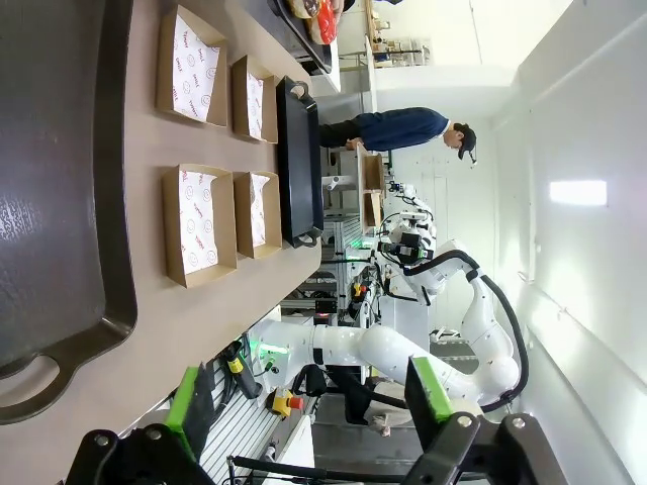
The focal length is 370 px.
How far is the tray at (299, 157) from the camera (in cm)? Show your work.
Real size ≈ 40.5 cm
Opposite edges: (295, 82), (303, 245)
Size in the image = √((303 - 295)² + (245 - 82)²) = 163 px
Depth = focal length × real size / size in the image = 370 × 40.5 / 163 = 91.9 cm
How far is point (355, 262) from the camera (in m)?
2.663
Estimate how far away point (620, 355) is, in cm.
173.0
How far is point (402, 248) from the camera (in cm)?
101.0
